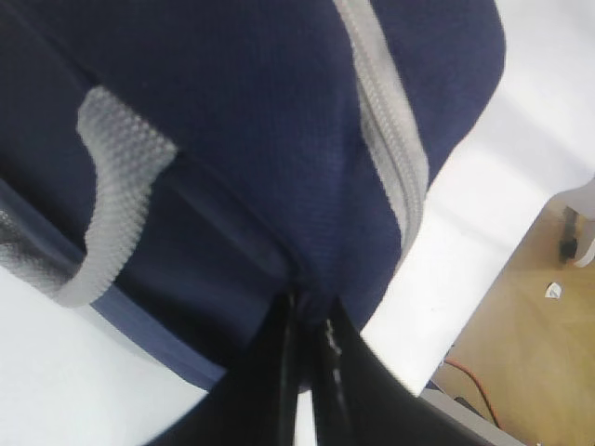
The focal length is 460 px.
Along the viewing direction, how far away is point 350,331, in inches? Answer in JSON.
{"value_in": 3.8}
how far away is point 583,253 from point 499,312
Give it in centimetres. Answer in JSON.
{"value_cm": 29.7}
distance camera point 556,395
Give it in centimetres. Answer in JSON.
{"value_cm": 121.1}
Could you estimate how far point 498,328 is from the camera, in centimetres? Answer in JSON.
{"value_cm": 119.8}
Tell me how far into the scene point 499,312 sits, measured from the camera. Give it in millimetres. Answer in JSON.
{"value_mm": 1208}
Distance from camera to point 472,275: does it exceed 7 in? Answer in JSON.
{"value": true}
